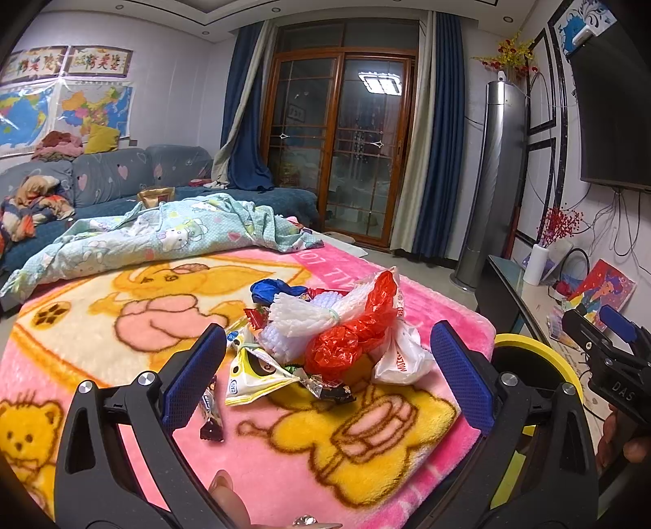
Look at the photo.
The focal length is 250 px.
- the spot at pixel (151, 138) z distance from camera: 2212 mm
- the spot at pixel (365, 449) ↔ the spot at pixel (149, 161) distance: 2970 mm
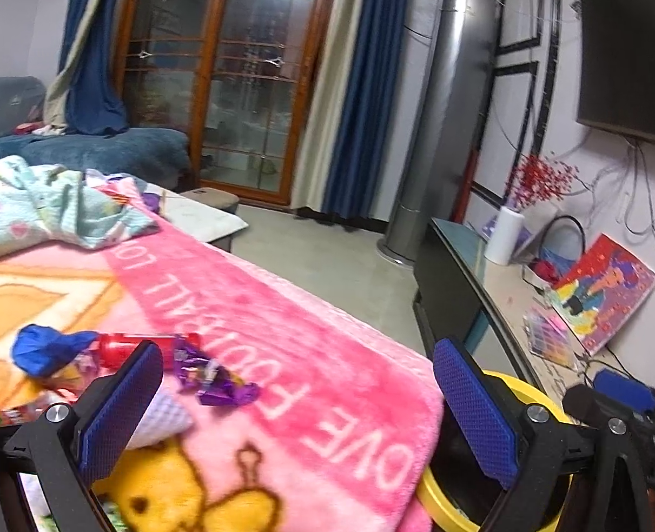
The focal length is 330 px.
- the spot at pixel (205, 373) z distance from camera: 242 mm
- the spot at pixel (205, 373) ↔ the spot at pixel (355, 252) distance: 1811 mm
